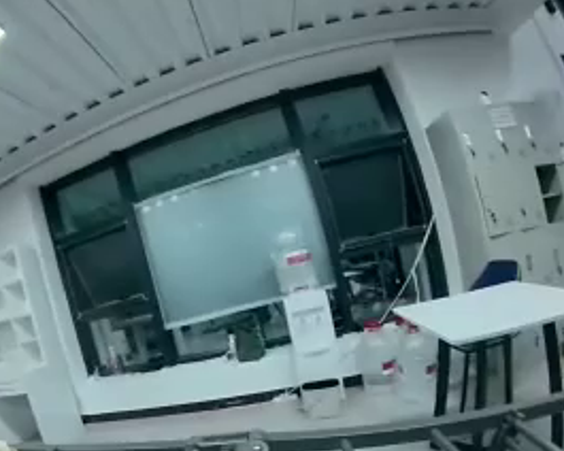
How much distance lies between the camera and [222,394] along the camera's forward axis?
2381 mm

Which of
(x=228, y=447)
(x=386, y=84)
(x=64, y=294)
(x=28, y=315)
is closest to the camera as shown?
(x=228, y=447)

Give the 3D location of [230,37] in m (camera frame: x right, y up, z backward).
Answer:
(-0.308, 1.515, -2.564)

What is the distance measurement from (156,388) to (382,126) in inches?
123.58

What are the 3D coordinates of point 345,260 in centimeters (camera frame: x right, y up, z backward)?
(56.1, -29.2, -296.5)

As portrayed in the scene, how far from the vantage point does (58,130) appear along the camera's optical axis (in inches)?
100.33

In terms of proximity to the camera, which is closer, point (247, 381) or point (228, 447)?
point (228, 447)

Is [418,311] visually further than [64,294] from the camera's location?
No

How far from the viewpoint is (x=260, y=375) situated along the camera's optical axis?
2.420m

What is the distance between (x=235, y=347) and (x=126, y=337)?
1.192 meters

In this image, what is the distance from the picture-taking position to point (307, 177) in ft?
9.968

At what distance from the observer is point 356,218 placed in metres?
3.064

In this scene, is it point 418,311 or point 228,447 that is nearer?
point 228,447

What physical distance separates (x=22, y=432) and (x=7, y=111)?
117.34 inches

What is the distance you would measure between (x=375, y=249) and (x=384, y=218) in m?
0.309

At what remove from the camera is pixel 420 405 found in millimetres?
1977

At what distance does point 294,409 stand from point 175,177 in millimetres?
2306

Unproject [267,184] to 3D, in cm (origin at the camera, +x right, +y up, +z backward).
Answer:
(-12.7, 37.1, -302.7)

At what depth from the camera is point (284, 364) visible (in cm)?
244.1

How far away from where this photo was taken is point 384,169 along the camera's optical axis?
10.281 feet

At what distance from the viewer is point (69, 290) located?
2704 mm

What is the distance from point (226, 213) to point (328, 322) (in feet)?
4.363

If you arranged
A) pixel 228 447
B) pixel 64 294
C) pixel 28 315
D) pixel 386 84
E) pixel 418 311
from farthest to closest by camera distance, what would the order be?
1. pixel 386 84
2. pixel 64 294
3. pixel 28 315
4. pixel 418 311
5. pixel 228 447
